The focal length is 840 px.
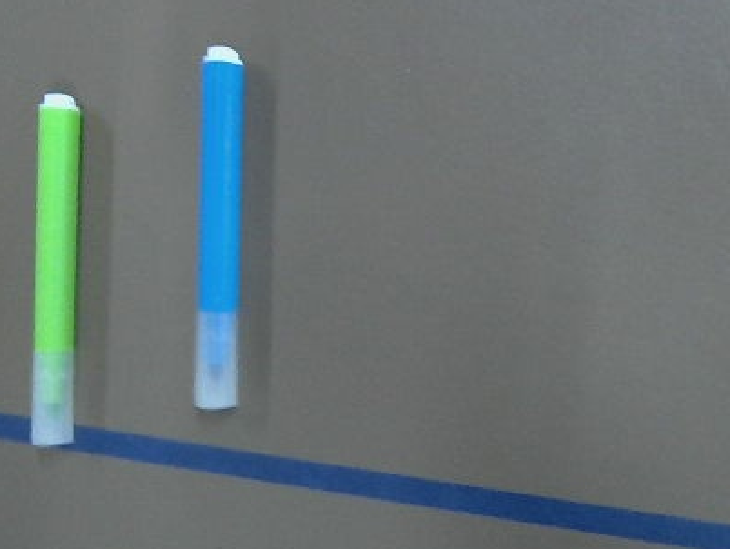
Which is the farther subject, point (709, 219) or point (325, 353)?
point (325, 353)

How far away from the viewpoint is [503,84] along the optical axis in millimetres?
305

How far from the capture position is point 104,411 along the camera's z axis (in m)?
0.338

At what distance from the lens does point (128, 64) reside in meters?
0.333

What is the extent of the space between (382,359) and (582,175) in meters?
0.100

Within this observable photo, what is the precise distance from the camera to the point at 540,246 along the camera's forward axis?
304 millimetres

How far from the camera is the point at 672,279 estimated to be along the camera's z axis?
0.968 ft

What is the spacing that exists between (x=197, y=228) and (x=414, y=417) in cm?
11.1

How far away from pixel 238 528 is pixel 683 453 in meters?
0.167

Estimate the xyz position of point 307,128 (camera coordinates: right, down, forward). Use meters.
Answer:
(-0.022, -0.056, 0.320)

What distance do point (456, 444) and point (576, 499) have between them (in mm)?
46

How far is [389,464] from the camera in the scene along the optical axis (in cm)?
31.7

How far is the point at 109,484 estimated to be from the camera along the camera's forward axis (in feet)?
1.111

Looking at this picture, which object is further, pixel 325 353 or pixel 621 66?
pixel 325 353

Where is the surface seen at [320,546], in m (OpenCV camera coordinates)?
(-0.016, 0.101, 0.323)

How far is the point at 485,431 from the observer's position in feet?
1.017

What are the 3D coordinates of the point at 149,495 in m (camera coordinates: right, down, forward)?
(-0.083, 0.085, 0.335)

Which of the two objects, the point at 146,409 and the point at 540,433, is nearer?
the point at 540,433

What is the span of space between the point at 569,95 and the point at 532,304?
0.254ft

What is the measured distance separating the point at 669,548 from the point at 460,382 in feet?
0.302

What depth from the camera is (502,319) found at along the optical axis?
30.7 cm
